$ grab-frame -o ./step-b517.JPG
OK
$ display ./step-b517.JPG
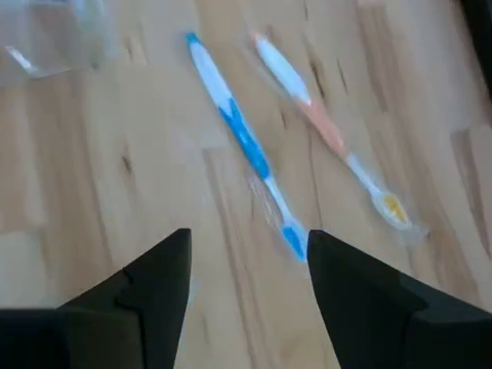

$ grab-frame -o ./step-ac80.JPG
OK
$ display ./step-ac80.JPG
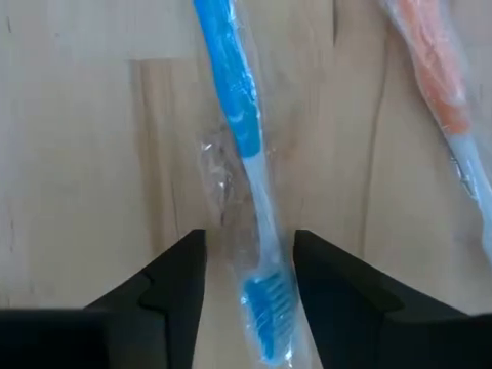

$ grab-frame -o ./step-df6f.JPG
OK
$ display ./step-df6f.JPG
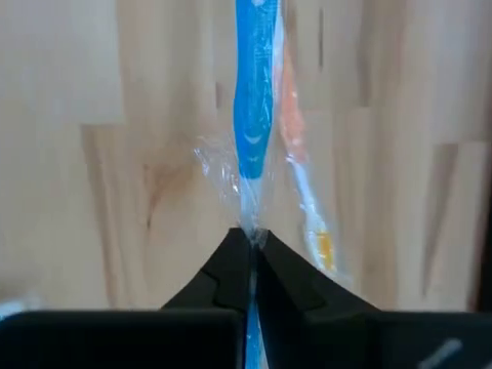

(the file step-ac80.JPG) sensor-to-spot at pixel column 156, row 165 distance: 10 centimetres.
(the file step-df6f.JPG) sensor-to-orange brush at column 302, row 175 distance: 19 centimetres.
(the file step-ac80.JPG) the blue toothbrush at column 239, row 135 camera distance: 11 centimetres.
